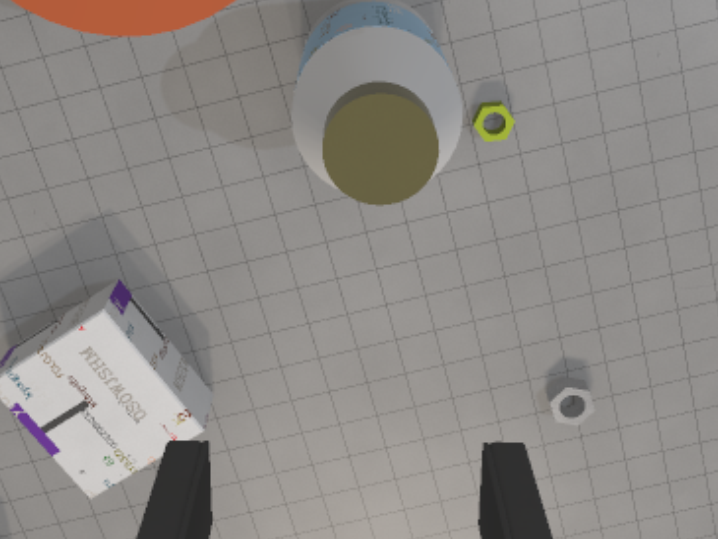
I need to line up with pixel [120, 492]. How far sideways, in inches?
3.8 in to the left, more or less.

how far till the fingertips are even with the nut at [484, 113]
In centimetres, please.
25.2 cm in the pointing direction.

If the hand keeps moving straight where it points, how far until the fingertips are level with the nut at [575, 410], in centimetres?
Around 25.7 cm forward.

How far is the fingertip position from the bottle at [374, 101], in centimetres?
Estimated at 15.5 cm.

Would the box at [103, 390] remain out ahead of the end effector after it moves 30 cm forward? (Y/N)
N

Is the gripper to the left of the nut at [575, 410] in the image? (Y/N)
Y

